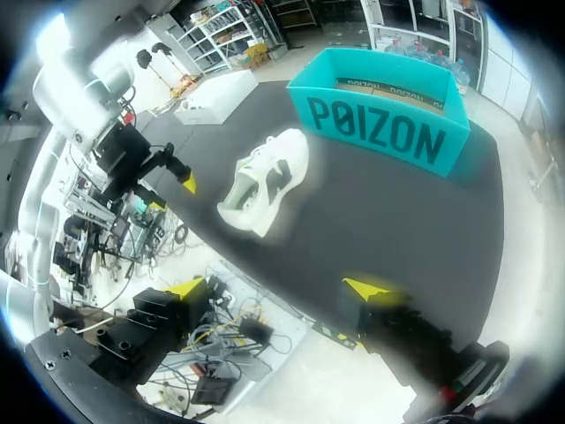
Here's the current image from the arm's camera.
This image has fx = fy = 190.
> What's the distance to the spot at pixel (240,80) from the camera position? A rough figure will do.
657 mm
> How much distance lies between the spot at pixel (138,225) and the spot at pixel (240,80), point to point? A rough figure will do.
1852 mm
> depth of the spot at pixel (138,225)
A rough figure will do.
1663 mm
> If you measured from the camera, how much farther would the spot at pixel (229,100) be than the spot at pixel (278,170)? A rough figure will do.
283 mm
